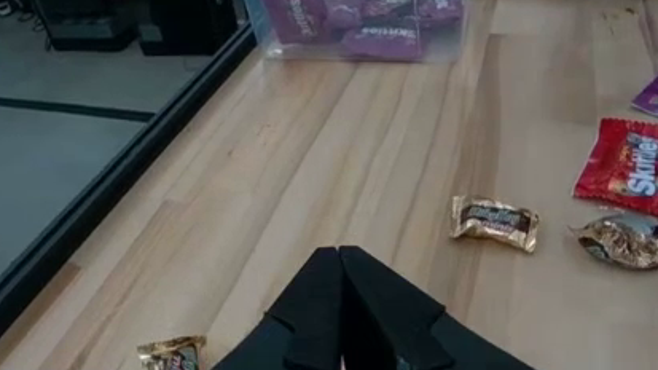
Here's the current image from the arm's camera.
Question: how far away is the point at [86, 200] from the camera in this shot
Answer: 38.5 cm

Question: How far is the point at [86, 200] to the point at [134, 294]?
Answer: 10.1 cm

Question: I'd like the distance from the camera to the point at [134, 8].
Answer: 265.0 cm

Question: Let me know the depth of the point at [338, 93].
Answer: 48.7 cm

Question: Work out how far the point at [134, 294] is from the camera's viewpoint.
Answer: 33.0 cm

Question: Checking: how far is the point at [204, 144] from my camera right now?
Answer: 45.2 cm

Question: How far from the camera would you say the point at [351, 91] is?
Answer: 48.7 cm

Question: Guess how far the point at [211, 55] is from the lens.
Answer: 256.1 cm

